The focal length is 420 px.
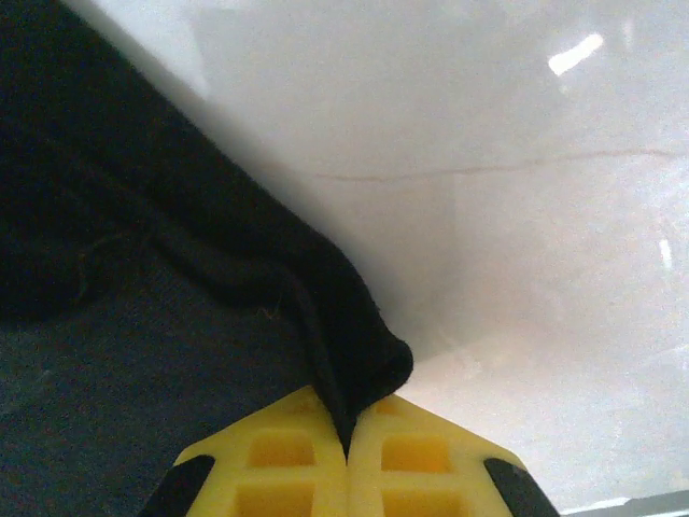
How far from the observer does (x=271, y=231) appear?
6.9 cm

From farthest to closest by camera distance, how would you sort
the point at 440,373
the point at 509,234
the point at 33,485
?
1. the point at 33,485
2. the point at 440,373
3. the point at 509,234

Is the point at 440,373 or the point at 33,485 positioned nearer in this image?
the point at 440,373

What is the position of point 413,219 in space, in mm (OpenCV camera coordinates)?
(11, -6, 67)

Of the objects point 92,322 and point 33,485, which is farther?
point 33,485

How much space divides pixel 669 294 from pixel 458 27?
0.065 m

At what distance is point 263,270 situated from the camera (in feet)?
0.237

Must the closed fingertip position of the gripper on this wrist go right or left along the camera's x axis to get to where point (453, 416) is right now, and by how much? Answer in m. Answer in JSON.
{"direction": "right", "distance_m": 0.028}

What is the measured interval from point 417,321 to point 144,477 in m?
0.095

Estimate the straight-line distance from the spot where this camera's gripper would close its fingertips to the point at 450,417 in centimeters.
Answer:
3.2

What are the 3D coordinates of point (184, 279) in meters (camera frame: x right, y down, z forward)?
(-0.028, 0.004, 0.074)

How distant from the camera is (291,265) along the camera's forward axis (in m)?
0.073

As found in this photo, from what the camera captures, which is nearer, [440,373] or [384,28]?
[384,28]

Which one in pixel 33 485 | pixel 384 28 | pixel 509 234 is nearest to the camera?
pixel 384 28

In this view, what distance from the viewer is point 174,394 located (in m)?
0.096

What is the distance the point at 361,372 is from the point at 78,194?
59mm

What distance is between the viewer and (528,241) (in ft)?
0.229

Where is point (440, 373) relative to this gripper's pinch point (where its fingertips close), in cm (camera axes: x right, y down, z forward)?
(2.1, -0.8, 0.2)

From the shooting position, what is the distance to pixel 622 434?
0.115m

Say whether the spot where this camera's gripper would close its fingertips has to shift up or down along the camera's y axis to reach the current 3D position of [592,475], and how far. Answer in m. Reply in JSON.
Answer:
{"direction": "down", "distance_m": 0.035}

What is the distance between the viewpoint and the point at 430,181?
62mm

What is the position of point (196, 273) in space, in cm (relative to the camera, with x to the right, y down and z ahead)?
(-2.5, 0.2, 7.3)

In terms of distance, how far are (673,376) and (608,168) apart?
65mm

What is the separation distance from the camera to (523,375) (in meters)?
0.096

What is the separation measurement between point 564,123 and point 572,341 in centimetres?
5.1

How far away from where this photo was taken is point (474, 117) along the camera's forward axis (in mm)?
56
